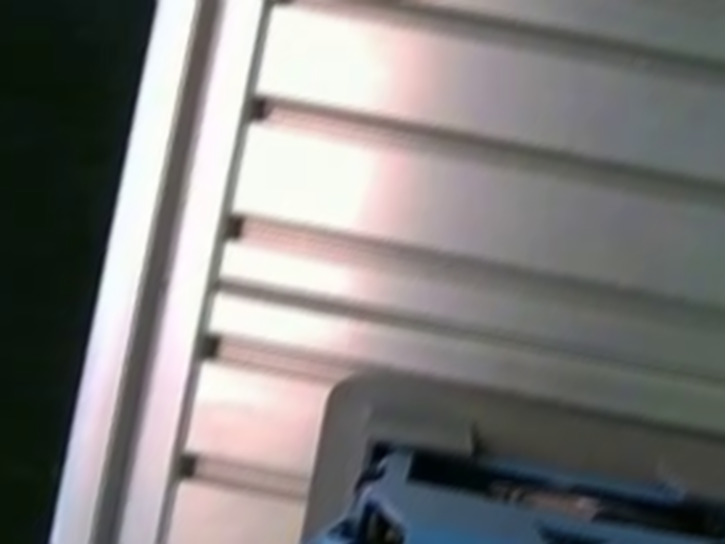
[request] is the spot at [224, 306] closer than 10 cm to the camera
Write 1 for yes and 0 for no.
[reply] 0
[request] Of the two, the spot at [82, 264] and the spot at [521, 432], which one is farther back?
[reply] spot at [82, 264]
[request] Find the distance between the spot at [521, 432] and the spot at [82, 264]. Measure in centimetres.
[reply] 90.3
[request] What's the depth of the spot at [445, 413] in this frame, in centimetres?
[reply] 33.0
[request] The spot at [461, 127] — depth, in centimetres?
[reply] 34.0
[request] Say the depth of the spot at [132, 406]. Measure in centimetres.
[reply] 34.9
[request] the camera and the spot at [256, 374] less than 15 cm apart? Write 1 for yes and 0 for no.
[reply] 0
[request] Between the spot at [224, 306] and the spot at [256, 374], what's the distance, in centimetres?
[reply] 2.5
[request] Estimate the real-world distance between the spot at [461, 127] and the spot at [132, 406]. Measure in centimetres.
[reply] 14.2
